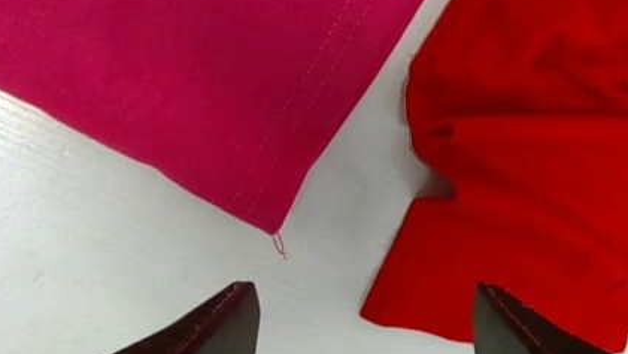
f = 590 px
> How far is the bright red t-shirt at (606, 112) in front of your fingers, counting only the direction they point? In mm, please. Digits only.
105
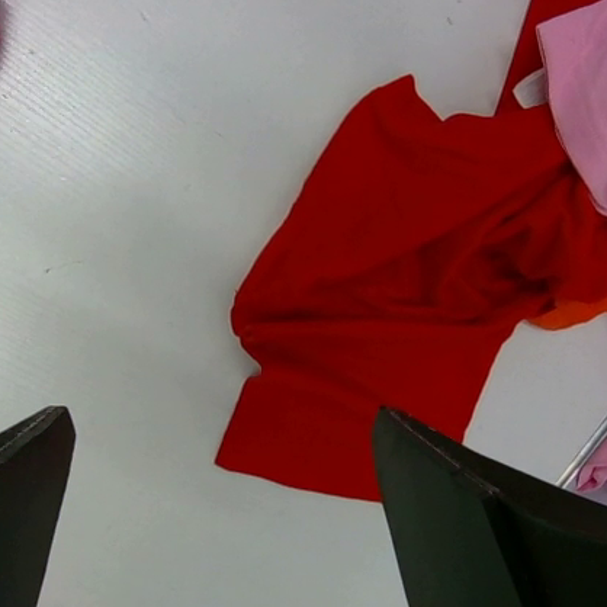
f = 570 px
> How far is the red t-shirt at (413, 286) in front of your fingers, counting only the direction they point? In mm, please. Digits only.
170
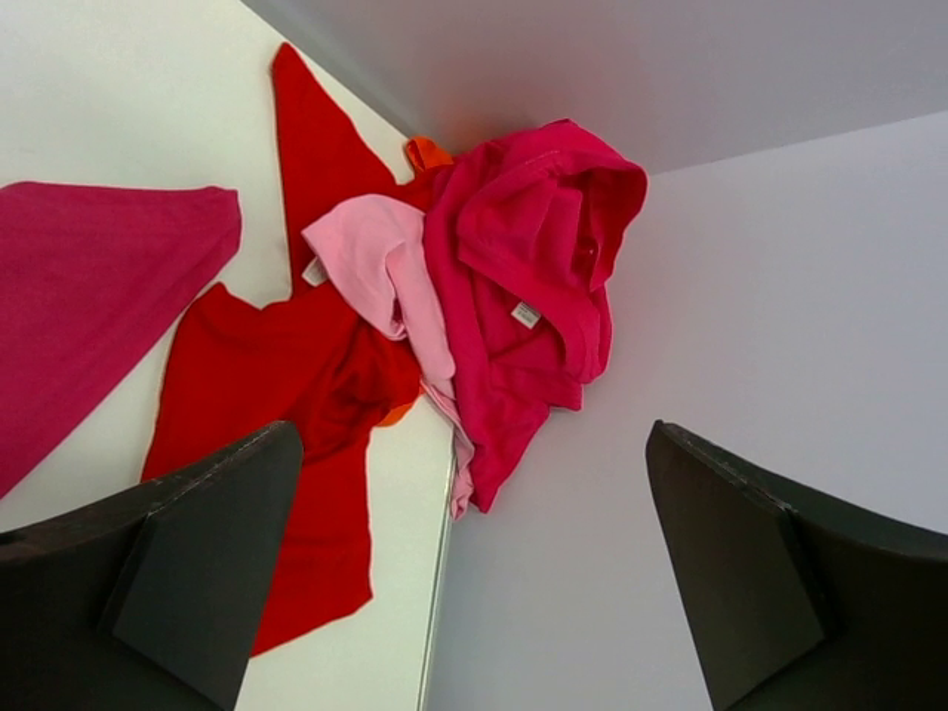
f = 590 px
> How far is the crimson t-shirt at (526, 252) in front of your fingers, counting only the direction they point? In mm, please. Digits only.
302
